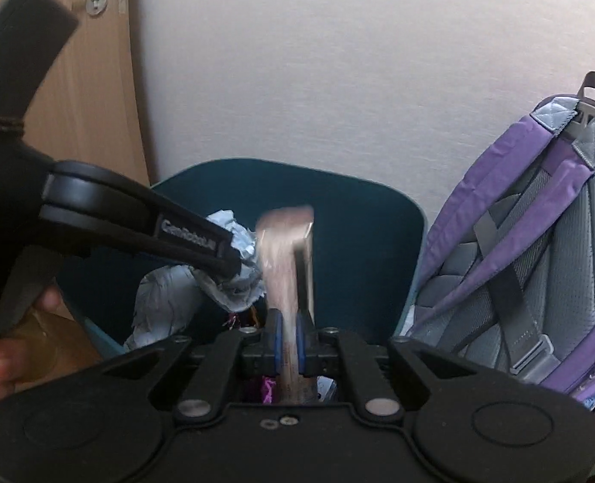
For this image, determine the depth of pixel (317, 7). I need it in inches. 15.0in
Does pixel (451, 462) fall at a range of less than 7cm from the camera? Yes
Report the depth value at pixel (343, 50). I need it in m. 0.408m
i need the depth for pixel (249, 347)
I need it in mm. 95mm
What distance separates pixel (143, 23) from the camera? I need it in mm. 476mm
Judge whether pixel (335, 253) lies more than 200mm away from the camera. Yes
